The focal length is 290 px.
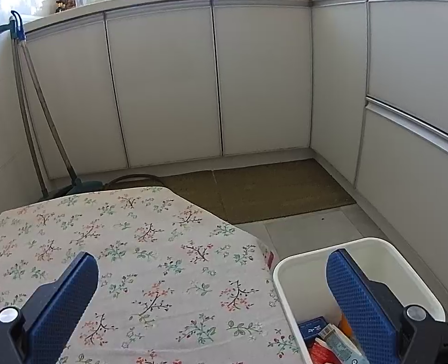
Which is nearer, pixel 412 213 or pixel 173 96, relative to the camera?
pixel 412 213

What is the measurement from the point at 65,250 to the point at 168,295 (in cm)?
22.6

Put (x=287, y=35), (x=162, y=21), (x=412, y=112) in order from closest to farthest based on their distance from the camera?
(x=412, y=112)
(x=162, y=21)
(x=287, y=35)

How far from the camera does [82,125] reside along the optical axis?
103.7 centimetres

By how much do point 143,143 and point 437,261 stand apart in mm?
1095

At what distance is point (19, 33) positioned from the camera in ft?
2.15

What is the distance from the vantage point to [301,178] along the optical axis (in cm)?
117.2

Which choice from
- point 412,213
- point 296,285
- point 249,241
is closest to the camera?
point 296,285

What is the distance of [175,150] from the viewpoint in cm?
116.6

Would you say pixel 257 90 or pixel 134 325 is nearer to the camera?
pixel 134 325

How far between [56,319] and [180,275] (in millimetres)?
362

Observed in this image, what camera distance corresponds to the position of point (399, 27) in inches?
21.16

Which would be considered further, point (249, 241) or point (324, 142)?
point (324, 142)

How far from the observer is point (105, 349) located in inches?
11.66

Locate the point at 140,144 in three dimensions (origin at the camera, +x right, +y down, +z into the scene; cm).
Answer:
(-34.3, -15.4, 112.6)

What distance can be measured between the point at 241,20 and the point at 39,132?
941 mm

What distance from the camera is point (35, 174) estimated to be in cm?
97.9

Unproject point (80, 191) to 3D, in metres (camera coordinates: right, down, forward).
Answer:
(-0.513, 0.038, 0.928)

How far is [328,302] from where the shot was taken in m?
0.50

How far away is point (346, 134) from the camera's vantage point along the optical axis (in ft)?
3.04

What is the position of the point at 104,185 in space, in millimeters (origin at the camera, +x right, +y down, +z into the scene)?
(-504, 18, 1134)

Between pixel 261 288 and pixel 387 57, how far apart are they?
0.66 m

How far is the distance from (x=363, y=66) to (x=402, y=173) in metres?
0.34
